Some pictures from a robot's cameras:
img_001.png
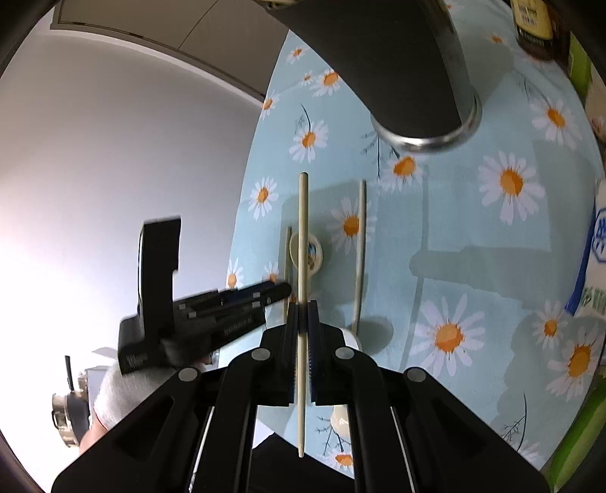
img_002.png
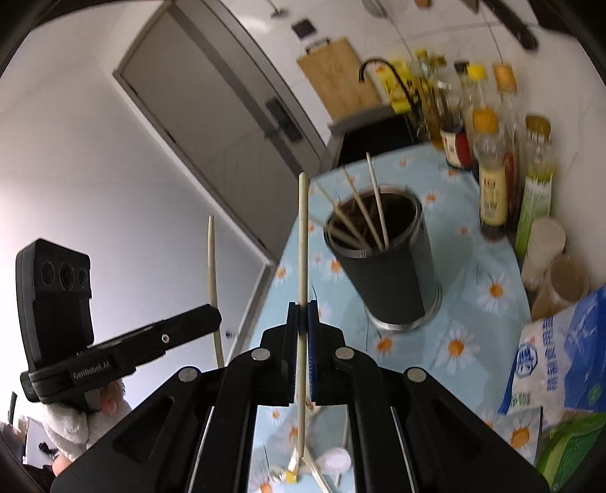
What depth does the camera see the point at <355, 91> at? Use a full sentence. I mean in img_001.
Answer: Along the camera's viewing axis, the point at <355, 91> is 0.149 metres out.
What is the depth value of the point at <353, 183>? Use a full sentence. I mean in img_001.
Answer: Along the camera's viewing axis, the point at <353, 183> is 0.221 metres out.
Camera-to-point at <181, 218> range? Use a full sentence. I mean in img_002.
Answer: Looking through the camera, the point at <181, 218> is about 1.429 metres away.
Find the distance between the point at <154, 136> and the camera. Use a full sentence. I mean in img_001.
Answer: The point at <154, 136> is at a depth of 1.040 metres.
